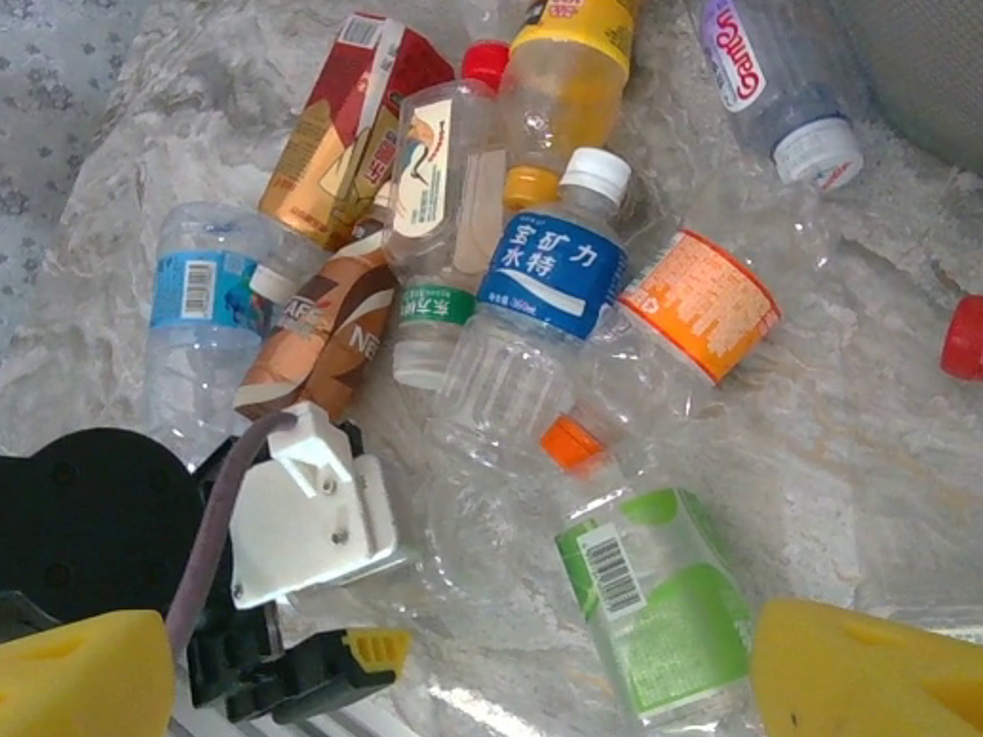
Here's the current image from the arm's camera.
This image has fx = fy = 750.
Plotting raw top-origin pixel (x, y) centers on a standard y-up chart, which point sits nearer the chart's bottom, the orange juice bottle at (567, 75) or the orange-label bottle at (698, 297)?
the orange juice bottle
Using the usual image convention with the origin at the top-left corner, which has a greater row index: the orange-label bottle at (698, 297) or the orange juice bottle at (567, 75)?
the orange-label bottle
